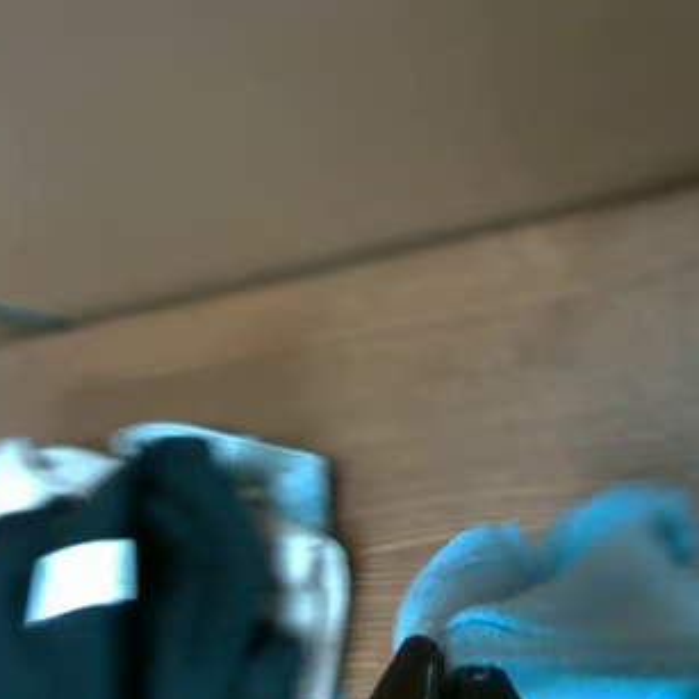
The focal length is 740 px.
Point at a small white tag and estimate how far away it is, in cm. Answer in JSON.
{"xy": [85, 577], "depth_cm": 29.7}
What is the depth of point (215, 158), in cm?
32.0
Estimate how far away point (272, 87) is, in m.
0.269
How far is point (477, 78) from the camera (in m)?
0.270
